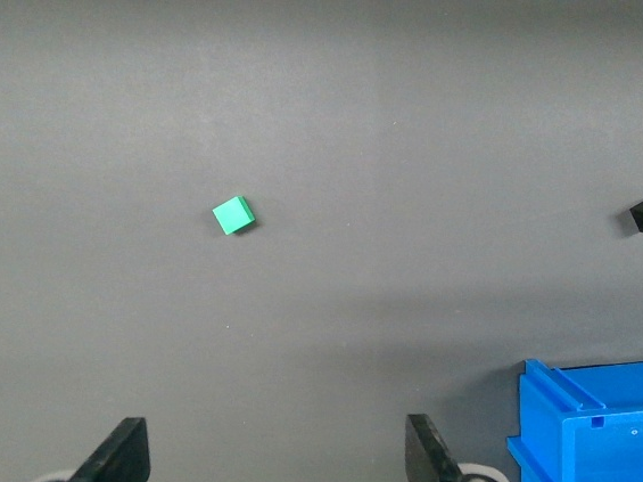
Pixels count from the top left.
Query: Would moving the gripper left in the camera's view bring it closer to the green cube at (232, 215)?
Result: yes
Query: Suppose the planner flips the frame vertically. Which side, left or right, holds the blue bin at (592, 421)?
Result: right
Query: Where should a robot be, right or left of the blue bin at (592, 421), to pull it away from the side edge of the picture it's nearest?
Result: left
